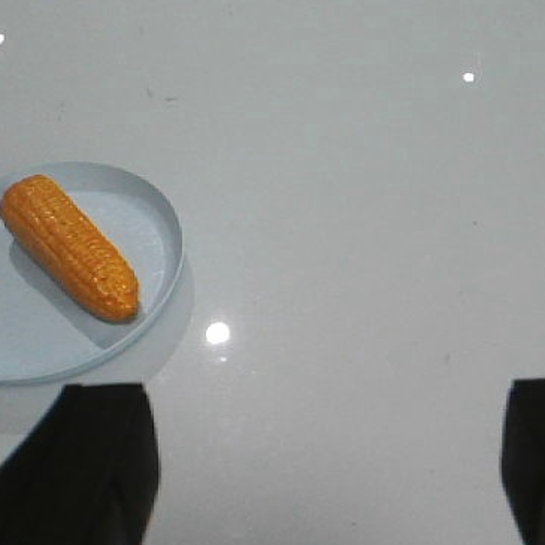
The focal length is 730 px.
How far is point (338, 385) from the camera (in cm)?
45.2
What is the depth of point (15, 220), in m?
0.49
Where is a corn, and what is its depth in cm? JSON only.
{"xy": [53, 229], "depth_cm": 48.1}
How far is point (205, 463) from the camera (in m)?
0.42
